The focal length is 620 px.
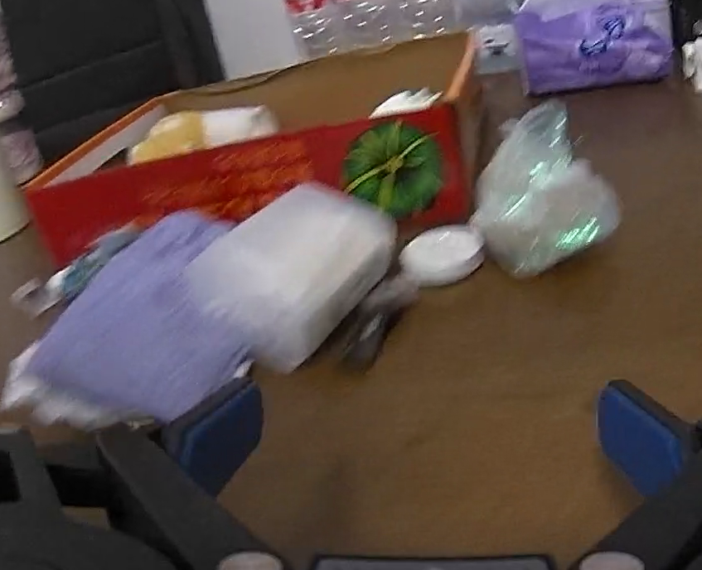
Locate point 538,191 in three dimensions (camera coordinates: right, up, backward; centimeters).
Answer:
(8.2, 4.1, -26.1)

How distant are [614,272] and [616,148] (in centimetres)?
15.4

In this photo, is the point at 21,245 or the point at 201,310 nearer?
the point at 201,310

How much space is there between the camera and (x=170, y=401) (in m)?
0.25

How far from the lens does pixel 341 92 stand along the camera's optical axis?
21.70 inches

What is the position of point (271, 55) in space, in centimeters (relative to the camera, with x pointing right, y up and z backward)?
(-10.5, 28.4, -73.4)

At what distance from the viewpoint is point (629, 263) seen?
27.1 cm

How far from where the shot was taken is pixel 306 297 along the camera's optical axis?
25.7 cm

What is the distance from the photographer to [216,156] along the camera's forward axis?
1.183ft

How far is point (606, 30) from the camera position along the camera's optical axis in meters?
0.49

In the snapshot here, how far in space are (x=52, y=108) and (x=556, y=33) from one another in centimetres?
60.4

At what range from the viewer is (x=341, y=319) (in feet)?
0.96

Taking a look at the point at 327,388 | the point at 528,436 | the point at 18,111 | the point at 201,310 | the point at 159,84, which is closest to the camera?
the point at 528,436

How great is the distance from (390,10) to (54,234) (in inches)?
16.82

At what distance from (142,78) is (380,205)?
441mm

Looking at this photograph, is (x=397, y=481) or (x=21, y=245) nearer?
(x=397, y=481)

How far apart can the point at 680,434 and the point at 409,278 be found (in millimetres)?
213

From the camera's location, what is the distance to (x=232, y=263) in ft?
0.89

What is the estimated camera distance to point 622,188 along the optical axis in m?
0.33

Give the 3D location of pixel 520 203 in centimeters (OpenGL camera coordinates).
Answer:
(7.5, 3.6, -26.5)

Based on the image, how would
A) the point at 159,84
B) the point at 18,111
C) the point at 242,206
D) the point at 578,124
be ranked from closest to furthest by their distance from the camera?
the point at 242,206 → the point at 578,124 → the point at 159,84 → the point at 18,111

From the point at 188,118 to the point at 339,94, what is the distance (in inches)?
5.56

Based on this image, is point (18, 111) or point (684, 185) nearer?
point (684, 185)
